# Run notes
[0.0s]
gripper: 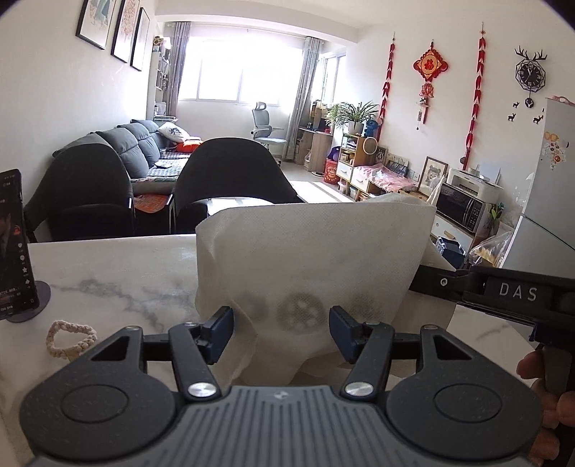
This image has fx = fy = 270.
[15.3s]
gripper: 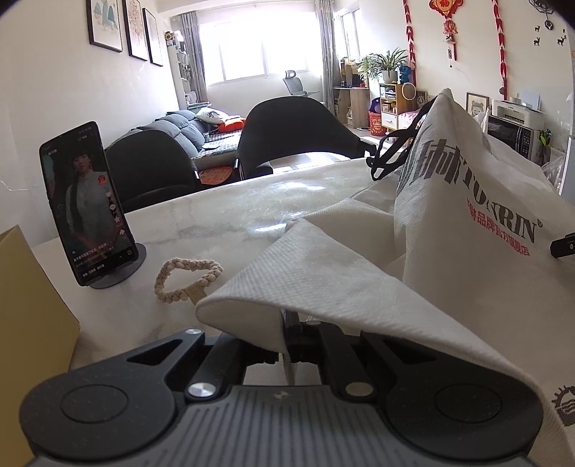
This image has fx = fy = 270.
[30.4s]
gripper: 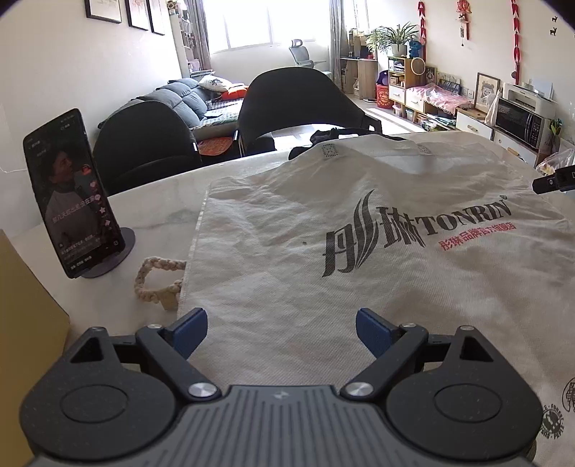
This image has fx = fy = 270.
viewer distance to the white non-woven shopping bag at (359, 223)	0.25 m
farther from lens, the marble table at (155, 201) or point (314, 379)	The marble table at (155, 201)
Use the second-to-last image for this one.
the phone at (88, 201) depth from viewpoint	0.22 m
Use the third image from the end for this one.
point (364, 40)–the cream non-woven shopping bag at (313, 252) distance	4.32 m
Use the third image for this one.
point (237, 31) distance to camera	3.47 m
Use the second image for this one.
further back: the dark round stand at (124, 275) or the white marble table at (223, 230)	The white marble table
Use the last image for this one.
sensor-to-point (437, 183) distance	0.28 m
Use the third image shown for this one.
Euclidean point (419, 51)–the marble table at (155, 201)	3.48 m
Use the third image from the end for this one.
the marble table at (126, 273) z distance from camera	0.33 m
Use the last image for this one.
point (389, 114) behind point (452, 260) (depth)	2.75 m
